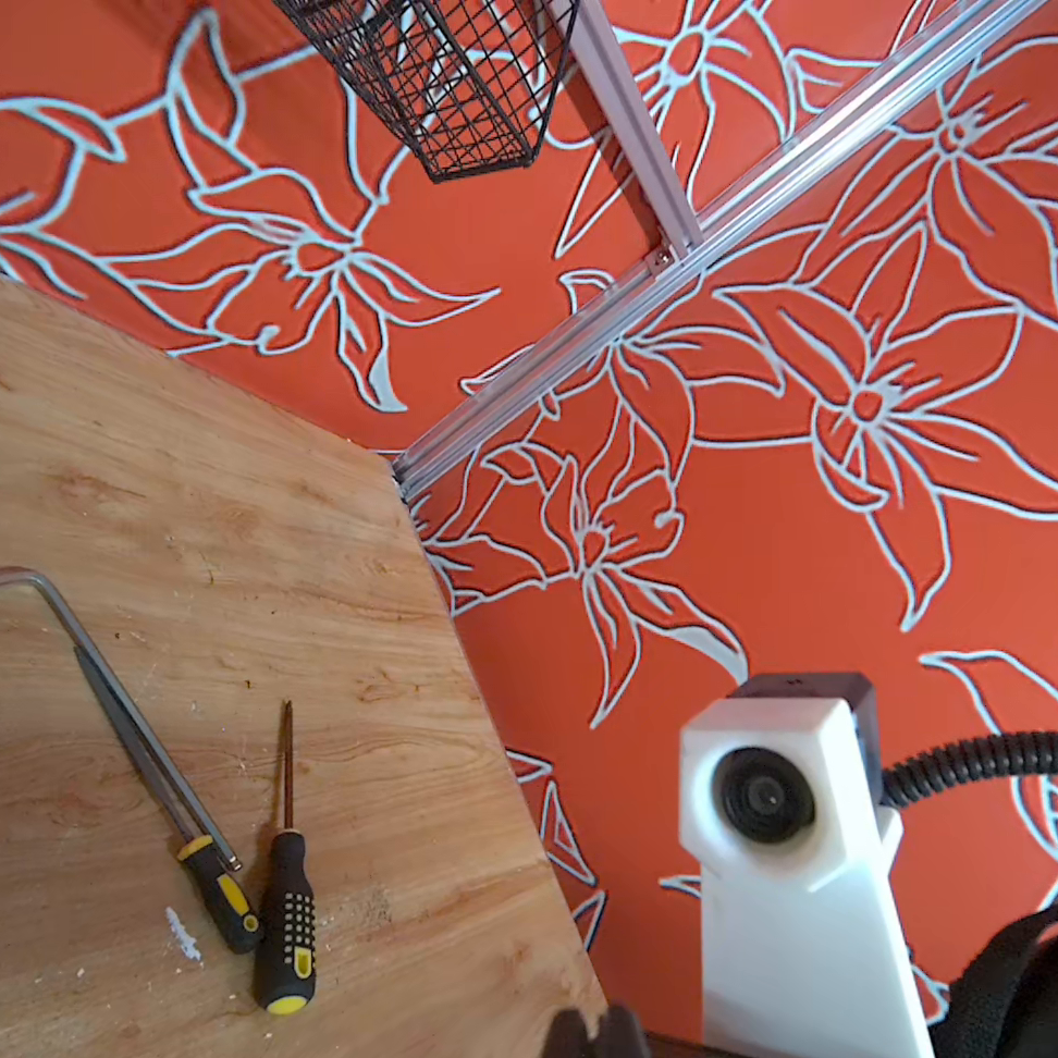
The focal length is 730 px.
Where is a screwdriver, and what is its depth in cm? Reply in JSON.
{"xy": [282, 982], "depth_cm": 37.2}
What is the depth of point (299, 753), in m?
0.495
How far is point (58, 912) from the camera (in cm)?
32.4
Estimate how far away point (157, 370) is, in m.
0.562
